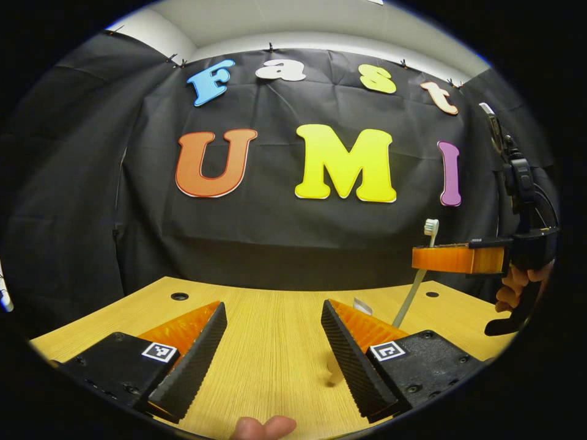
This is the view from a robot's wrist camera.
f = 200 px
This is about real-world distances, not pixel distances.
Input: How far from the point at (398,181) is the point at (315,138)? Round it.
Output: Around 33 centimeters, point to point.
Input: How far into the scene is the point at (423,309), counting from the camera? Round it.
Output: That's 39 centimeters.
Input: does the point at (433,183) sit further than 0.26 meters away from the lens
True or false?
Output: True
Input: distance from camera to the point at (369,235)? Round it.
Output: That's 58 centimeters.
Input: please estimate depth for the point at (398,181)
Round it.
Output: 61 centimeters or so.
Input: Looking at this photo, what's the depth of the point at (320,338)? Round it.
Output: It's 31 centimeters away.
